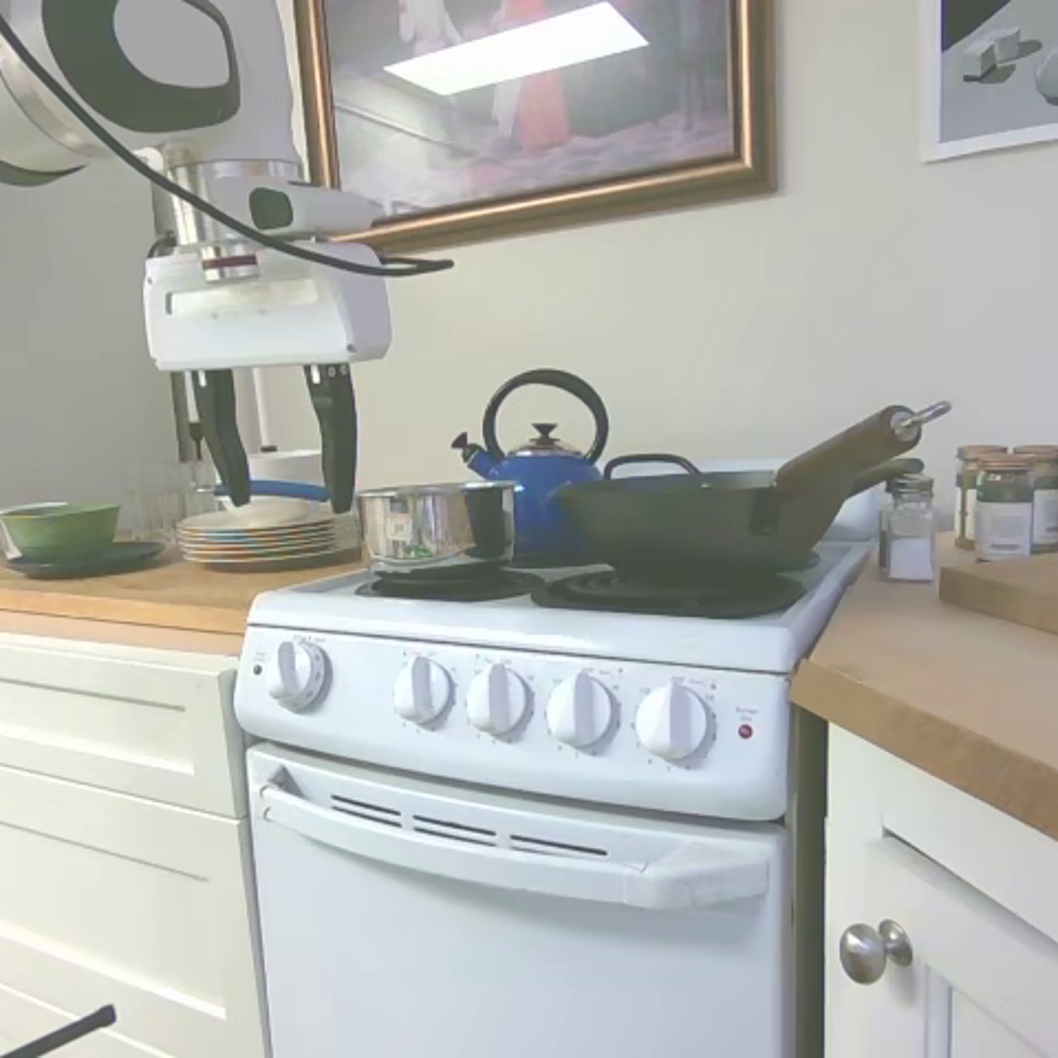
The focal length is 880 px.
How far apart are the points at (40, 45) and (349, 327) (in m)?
0.203
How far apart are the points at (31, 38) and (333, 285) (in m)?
0.187
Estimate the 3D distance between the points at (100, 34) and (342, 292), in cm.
17.1
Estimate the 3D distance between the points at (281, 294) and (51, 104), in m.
0.154
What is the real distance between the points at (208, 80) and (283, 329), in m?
0.144
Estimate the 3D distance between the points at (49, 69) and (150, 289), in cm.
18.4
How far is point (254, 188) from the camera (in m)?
0.526
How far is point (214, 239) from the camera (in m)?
0.540
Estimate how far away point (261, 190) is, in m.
0.522
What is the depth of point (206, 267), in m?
0.564
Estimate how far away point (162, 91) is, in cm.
46.0
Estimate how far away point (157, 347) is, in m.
0.625
